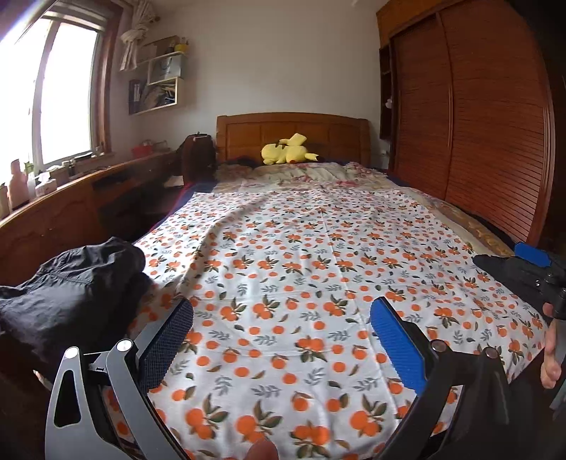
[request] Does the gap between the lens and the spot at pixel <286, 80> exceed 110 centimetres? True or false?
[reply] True
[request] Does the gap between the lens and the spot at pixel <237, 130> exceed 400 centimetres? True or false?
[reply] False
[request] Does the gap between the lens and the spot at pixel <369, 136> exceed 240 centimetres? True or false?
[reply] False
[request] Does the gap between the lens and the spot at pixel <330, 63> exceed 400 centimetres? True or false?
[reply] False
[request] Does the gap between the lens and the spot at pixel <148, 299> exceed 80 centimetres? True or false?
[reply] False
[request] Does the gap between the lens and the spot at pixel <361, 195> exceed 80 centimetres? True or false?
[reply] True
